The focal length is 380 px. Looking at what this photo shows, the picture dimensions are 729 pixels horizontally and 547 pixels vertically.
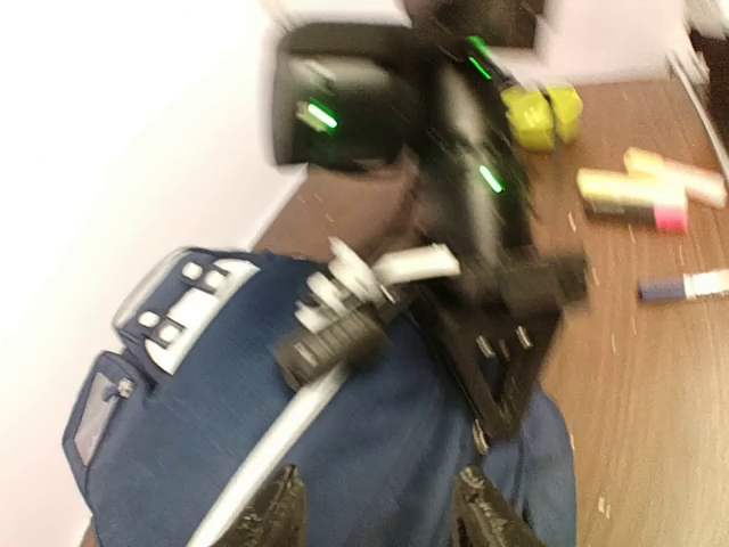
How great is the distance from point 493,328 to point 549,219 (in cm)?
25.3

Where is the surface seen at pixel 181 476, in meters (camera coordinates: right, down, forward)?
(-0.101, 0.100, 0.167)

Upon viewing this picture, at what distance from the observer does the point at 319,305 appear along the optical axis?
17.8 cm

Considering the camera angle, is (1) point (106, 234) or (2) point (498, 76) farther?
(1) point (106, 234)

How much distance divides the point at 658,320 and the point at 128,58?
780mm

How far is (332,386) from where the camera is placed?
0.178 meters

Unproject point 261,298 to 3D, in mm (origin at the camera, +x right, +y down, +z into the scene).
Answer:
(-73, 8, 243)

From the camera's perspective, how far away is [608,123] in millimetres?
432

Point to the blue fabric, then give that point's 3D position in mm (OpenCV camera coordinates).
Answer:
(376, 433), at (1, 70, 172)

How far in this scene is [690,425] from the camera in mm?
190

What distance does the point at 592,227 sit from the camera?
0.340m

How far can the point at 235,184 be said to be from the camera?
0.658 metres

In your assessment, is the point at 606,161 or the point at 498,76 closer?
the point at 498,76

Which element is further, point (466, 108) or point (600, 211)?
point (600, 211)

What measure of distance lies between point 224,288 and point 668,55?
78.2 centimetres

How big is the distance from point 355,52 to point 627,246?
0.304m

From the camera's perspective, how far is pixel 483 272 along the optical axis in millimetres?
149

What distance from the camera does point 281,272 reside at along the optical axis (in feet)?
0.843
